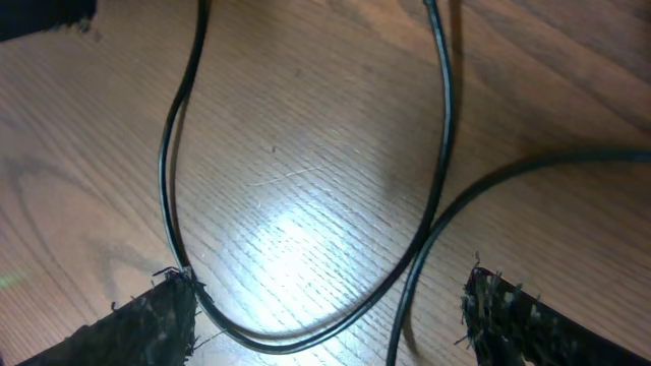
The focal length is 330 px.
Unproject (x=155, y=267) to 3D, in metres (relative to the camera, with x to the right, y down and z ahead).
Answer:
(-0.112, 0.058, 0.220)

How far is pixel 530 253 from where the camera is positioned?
149 mm

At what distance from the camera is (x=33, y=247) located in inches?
10.23

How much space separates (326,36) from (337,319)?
153mm

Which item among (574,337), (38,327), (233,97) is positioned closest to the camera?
(574,337)

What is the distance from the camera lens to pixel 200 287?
8.22 inches

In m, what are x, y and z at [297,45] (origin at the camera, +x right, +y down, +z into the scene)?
(-0.014, -0.074, 0.179)

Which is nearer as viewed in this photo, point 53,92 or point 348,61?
point 348,61

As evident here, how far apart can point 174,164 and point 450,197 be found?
0.542ft

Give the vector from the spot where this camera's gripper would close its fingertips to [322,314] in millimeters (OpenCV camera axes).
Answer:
(0, 39, 88)

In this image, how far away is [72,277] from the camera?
24.7cm

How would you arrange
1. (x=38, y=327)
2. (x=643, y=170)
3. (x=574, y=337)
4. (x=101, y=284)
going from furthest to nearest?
1. (x=38, y=327)
2. (x=101, y=284)
3. (x=643, y=170)
4. (x=574, y=337)

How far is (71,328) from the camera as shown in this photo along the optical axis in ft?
0.824

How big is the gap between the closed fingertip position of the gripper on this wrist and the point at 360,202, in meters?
0.084

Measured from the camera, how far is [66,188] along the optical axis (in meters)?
0.243

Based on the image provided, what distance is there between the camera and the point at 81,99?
233mm

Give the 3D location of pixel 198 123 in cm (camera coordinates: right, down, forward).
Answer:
(-7.6, -3.6, 20.2)

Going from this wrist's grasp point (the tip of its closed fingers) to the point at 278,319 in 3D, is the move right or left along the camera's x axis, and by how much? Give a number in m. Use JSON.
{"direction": "left", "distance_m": 0.026}

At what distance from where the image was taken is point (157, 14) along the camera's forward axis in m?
0.208

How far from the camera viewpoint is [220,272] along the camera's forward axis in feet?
0.667

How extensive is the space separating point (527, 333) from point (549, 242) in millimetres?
99

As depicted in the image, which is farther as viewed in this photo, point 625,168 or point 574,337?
point 625,168

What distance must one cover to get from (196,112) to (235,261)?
9.4 centimetres

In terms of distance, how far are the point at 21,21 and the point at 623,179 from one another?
0.235 m

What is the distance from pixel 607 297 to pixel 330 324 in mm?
129

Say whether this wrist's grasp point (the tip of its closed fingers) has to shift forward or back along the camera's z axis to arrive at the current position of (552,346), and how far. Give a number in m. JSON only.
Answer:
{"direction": "back", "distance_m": 0.033}
